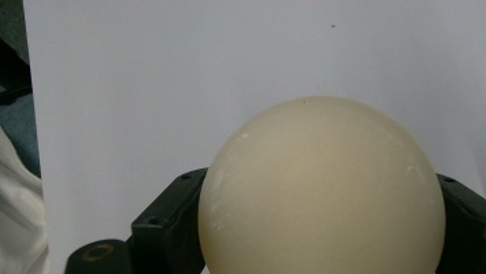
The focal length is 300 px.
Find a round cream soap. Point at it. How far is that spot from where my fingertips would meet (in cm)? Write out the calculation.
Where the fingertips would meet: pixel (306, 181), depth ≈ 11.2 cm
Round cream soap: pixel (322, 208), depth ≈ 6.8 cm
Ahead = object depth − fingertip depth = 6.8 − 11.2 = -4.4 cm
Right of the fingertips ≈ 0.0 cm
Down from the fingertips ≈ 0.4 cm
Total distance = √(ahead² + right² + down²) = √((-4.4)² + 0.0² + 0.4²) = 4.4 cm
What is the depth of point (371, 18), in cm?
16.4
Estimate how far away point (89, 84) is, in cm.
16.5
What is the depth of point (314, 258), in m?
0.068
